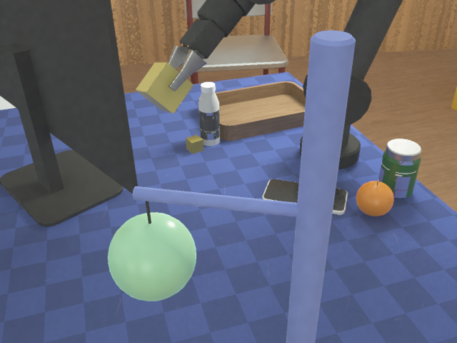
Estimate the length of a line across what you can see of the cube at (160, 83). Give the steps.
True size: about 7.9 cm
Opposite edges: (146, 74), (183, 99)
Size in pixels = sqrt((183 - 146)^2 + (99 - 74)^2) = 45 px
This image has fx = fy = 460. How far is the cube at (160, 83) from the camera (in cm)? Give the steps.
Depth = focal length * true size / size in pixels = 460 * 7.9 / 45 = 80.8 cm
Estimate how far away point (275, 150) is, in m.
1.01
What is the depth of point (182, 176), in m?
0.93
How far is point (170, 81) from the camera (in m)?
0.77
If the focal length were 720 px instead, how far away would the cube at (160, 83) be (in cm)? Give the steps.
Depth = focal length * true size / size in pixels = 720 * 7.9 / 45 = 126.4 cm
